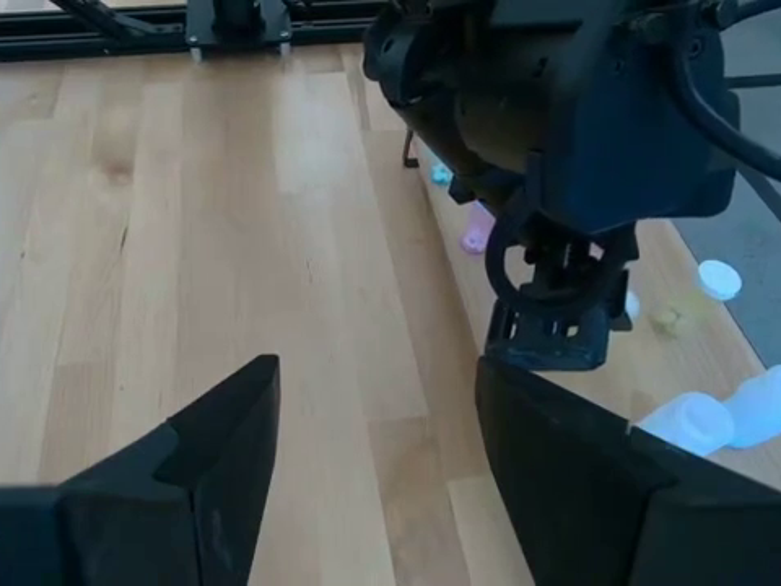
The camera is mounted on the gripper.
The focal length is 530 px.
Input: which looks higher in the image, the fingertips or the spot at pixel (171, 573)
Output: the fingertips
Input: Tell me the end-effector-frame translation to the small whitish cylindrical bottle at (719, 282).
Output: 9.6 in to the right / 2.4 in down / 8.7 in forward
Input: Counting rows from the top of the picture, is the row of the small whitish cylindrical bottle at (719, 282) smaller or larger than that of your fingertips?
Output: smaller
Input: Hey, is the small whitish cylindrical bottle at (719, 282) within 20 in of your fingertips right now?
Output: yes
